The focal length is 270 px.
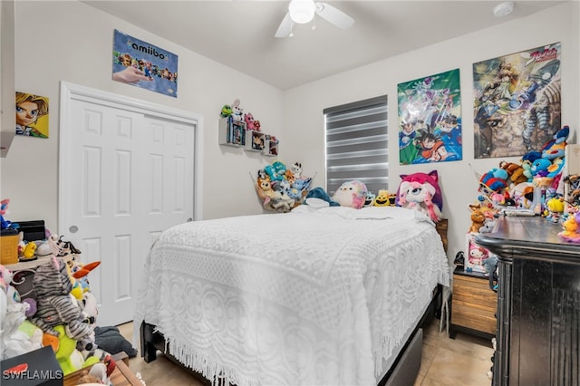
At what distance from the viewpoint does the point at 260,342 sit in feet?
3.72

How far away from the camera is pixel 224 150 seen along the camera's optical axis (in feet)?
10.7

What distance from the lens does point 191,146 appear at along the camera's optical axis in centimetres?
300

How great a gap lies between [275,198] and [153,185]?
1.45 metres

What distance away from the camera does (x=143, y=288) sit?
67.6 inches

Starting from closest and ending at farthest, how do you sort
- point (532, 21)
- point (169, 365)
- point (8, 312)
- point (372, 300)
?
point (8, 312) < point (372, 300) < point (169, 365) < point (532, 21)

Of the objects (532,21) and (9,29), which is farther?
(532,21)

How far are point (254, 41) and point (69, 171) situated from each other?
2049 mm

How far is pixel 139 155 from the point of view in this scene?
8.48 feet

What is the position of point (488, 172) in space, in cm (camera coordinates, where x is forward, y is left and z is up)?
(235, -172, 18)

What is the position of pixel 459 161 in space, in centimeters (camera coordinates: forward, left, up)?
(263, -166, 30)

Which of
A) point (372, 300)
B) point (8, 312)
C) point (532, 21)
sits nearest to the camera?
point (8, 312)

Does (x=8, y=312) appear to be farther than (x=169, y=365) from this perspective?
No

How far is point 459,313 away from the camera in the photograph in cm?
209

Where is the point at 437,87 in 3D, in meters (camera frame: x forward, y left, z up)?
(2.76, -1.51, 1.08)

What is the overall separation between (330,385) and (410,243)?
0.95 meters

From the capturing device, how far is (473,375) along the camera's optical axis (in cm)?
168

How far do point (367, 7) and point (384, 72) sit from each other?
998mm

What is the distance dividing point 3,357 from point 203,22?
2653 mm

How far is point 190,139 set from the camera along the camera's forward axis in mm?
3000

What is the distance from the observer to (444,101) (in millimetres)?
2715

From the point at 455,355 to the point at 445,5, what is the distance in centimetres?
271

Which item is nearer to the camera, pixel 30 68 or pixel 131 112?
pixel 30 68
